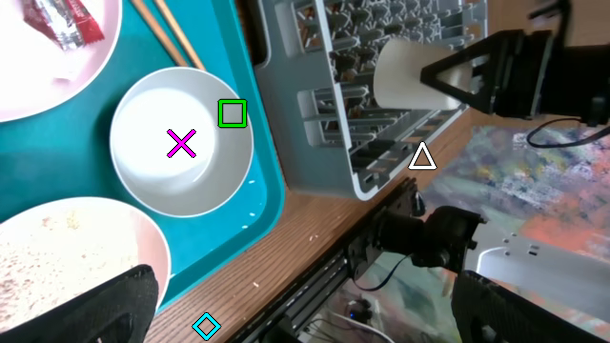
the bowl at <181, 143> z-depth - 28 centimetres
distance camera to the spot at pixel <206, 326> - 33 centimetres
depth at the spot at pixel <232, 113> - 29 centimetres
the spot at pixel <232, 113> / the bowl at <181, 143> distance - 5 centimetres
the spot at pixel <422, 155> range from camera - 67 centimetres
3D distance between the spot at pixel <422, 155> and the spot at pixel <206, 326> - 54 centimetres
